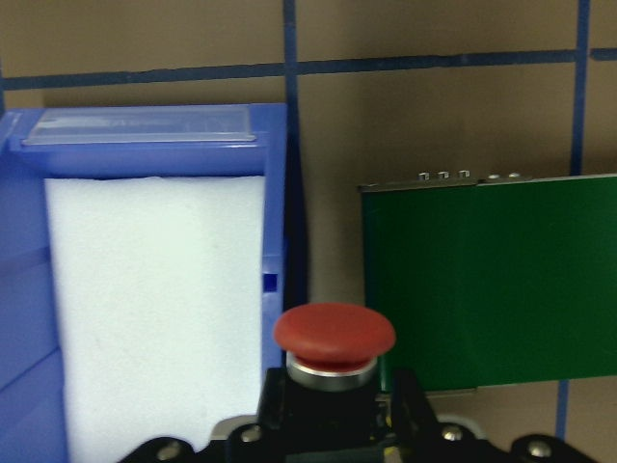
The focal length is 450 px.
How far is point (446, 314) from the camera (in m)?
0.316
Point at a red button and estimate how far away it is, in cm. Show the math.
Location: (331, 337)
Edges: (275, 337), (394, 337)
Span in the image = 394 - 275 = 119 px
Real span ≈ 4.2 cm
Depth = focal length * real span / span in the image = 450 * 4.2 / 119 = 15.9 cm
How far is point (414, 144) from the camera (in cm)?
36.3
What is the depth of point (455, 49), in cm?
35.1
